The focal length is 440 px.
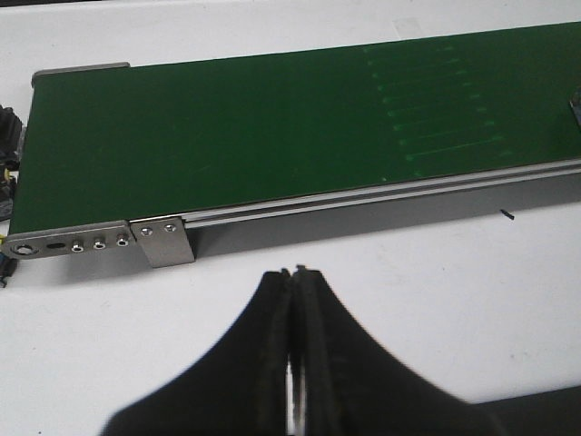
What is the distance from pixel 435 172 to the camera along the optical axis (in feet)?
1.07

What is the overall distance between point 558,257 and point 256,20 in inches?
15.78

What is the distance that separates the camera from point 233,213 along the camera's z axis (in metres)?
0.31

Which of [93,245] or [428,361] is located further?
[428,361]

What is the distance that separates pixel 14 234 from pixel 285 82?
0.23 meters

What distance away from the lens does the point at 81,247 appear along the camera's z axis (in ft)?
0.99

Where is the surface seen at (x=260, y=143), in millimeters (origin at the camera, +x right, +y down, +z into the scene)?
(-23, -41, 337)

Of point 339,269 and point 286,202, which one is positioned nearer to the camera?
point 286,202

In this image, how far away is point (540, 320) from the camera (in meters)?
0.34

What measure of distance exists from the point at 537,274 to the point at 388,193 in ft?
0.49

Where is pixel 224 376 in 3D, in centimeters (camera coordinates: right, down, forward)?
(-1.0, 2.8, 6.9)

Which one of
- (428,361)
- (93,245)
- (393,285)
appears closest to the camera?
(93,245)

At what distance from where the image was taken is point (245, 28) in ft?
1.71

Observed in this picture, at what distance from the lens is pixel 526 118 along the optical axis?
0.36 m

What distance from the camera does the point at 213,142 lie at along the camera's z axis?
33.7 centimetres

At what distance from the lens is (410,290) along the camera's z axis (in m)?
0.35

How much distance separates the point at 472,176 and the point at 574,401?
167 millimetres

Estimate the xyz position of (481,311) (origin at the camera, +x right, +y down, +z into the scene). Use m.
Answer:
(0.146, 0.087, 0.345)

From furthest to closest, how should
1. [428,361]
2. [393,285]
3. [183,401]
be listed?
[393,285] > [428,361] > [183,401]

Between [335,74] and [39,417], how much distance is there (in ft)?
1.10

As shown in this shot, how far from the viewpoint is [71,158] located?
12.76 inches

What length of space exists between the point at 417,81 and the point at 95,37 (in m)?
0.35

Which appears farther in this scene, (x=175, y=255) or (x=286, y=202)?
(x=175, y=255)
